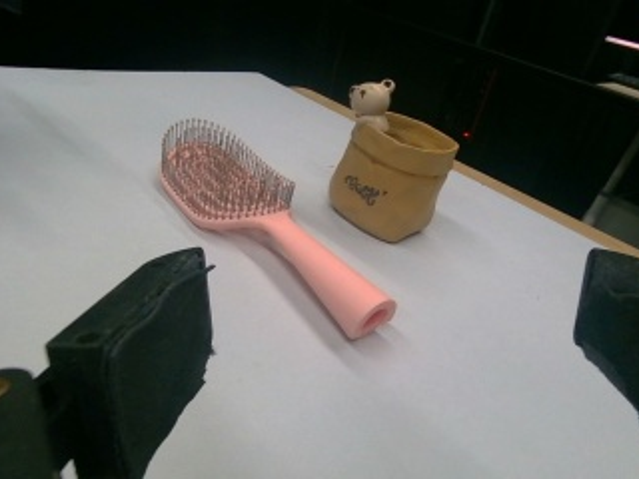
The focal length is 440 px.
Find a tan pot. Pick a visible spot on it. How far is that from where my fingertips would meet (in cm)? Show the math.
Where the fingertips would meet: at (388, 264), depth ≈ 11.2 cm
Tan pot: at (394, 164), depth ≈ 29.9 cm
Forward = object depth − fingertip depth = 29.9 − 11.2 = 18.7 cm
Right of the fingertips ≈ 1.9 cm
Down from the fingertips ≈ -5.8 cm
Distance = √(forward² + right² + down²) = √(18.7² + 1.9² + (-5.8)²) = 19.7 cm
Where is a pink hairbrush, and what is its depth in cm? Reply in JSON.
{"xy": [230, 194], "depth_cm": 30.0}
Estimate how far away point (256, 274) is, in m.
0.26
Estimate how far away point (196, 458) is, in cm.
16.3
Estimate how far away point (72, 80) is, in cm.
45.7
